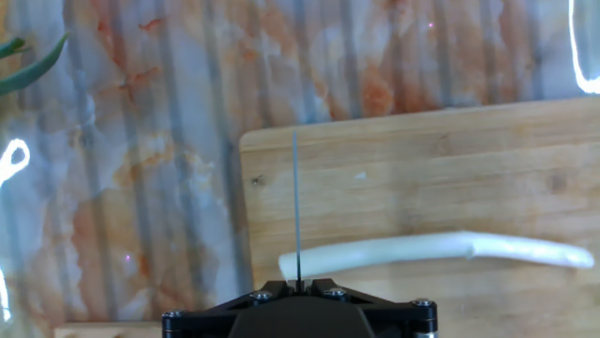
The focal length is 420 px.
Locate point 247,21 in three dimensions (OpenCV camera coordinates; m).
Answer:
(-0.049, -0.135, 0.372)

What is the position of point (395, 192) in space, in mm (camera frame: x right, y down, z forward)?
(79, 15, 364)

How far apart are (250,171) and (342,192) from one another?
0.081 metres

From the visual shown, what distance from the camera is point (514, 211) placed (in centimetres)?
36.4

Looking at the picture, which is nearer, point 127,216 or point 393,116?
point 393,116

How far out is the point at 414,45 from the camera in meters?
0.372

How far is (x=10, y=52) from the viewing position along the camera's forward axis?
1.081 feet

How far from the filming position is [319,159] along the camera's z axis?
363 mm

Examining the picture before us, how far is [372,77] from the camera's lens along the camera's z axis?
1.229 feet

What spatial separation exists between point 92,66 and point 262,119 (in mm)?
157

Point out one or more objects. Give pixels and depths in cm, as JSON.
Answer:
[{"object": "pale cream scallion stalk", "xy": [431, 248], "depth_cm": 35.0}, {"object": "wooden board", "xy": [423, 161], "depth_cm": 36.2}, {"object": "knife", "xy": [296, 207], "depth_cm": 36.6}]

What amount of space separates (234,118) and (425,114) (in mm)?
166

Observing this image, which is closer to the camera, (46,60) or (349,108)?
(46,60)

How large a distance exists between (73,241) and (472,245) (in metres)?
0.350

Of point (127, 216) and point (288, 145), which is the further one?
point (127, 216)

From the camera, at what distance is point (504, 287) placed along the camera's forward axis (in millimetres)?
370

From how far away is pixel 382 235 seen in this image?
1.204ft

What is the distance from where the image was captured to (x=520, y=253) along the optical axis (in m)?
0.355
